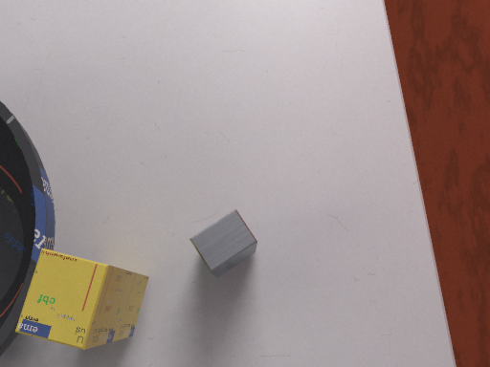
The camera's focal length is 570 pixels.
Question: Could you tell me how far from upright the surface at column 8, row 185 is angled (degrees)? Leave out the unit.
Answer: 39

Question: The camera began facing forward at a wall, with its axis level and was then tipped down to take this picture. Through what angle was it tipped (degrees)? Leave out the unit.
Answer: 78

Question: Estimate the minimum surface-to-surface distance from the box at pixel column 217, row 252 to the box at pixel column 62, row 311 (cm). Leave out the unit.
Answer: 3

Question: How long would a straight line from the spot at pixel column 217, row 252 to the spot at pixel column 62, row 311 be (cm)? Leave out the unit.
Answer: 8

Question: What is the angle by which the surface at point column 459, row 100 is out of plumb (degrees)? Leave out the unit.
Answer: 0

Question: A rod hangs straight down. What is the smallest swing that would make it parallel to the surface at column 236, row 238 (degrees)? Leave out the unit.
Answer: 90

